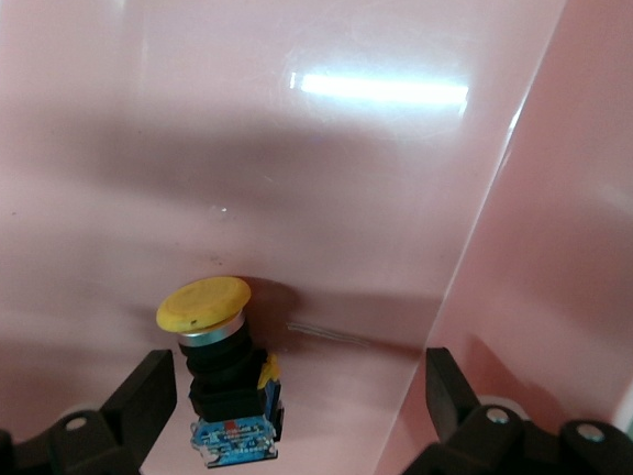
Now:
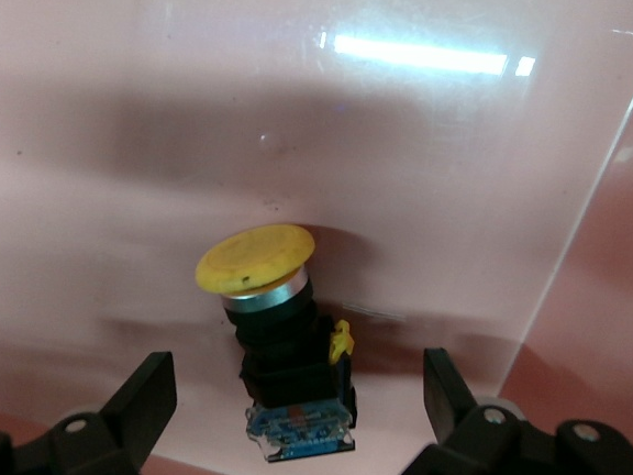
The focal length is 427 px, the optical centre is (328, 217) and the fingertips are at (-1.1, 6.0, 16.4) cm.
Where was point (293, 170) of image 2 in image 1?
[235, 234]
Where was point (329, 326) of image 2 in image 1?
[262, 357]
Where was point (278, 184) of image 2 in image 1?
[223, 244]
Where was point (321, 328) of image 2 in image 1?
[254, 359]
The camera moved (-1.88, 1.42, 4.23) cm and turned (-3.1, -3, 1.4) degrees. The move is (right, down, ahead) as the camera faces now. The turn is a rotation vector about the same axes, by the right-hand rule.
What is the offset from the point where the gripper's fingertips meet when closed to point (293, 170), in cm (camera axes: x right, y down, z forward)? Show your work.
In image 1: (235, 234)
Lens distortion: small
Without the rotation = (235, 234) rotated by (3.1, 3, -1.4) degrees = (258, 213)
Disparity in y = 213 − 170 = 43 px
Pixels from centre = 213 − 217 = -4 px
Depth = (focal length × move down − pixels from centre × move ahead) ÷ disparity = (427 × 1.42 − (-4) × 4.23) ÷ 43 = (606.34 − (-16.92)) ÷ 43 = 623.26 ÷ 43 = 14.5 cm
Right of the camera = (x − centre x) × depth ÷ focal length = (293 − 328) × 14.5 ÷ 427 = -1.2 cm
Down from the camera = (y − centre y) × depth ÷ focal length = (170 − 217) × 14.5 ÷ 427 = -1.6 cm
Offset = (right, down, depth) − fingertips = (-1.2, -1.6, 14.5) − (-1.1, 6.0, 16.4) = (-0.1, -7.6, -1.9) cm
Between the fingers? no
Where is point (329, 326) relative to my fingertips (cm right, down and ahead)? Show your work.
In image 1: (262, 357)
Lens distortion: small
Without the rotation = (262, 357) rotated by (3.1, 3, -1.4) degrees = (289, 332)
Disparity in x = 289 − 329 = -40 px
Pixels from centre = 289 − 328 = -39 px
Depth = (focal length × move right − pixels from centre × move ahead) ÷ disparity = (427 × (-1.88) − (-39) × 4.23) ÷ (-40) = (-802.76 − (-164.97)) ÷ (-40) = -637.79 ÷ (-40) = 15.9 cm
Right of the camera = (x − centre x) × depth ÷ focal length = (329 − 328) × 15.9 ÷ 427 = 0.0 cm
Down from the camera = (y − centre y) × depth ÷ focal length = (326 − 217) × 15.9 ÷ 427 = 4.1 cm
Offset = (right, down, depth) − fingertips = (0.0, 4.1, 15.9) − (-1.1, 6.0, 16.4) = (1.1, -1.9, -0.5) cm
Between the fingers? no
